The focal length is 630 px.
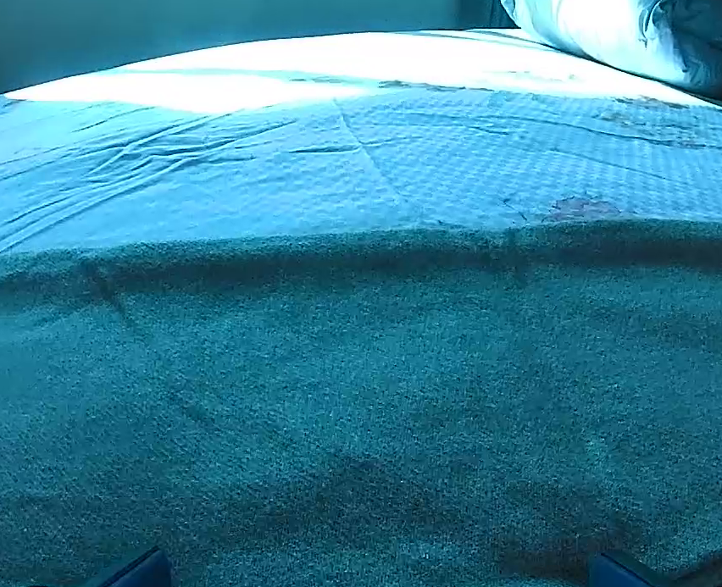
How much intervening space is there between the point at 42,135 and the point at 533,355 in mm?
585

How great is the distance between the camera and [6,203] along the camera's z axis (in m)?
0.399

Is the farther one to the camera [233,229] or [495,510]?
[233,229]

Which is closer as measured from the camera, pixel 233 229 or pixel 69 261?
pixel 69 261

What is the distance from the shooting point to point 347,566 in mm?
133

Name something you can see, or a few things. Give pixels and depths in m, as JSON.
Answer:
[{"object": "grey-green pants", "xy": [368, 396], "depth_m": 0.185}, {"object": "rolled grey duvet", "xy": [680, 7], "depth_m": 0.664}, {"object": "bed", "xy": [297, 157], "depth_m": 0.422}]

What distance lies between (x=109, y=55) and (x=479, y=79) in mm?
1240

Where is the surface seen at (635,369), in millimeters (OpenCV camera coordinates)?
(90, 23, 193)

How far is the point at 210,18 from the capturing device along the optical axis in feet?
5.125

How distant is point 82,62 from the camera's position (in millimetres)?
1513

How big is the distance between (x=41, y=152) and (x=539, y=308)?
1.561ft

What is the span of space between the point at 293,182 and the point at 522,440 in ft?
0.821

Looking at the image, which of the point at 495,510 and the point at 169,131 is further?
the point at 169,131

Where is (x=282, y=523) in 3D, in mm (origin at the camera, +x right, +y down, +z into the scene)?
(-19, 54, 143)

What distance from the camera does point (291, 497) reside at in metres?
0.150

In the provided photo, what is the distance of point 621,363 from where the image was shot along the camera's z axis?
19.5 centimetres

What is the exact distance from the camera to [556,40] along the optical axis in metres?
0.999

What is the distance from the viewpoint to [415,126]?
47.0 cm
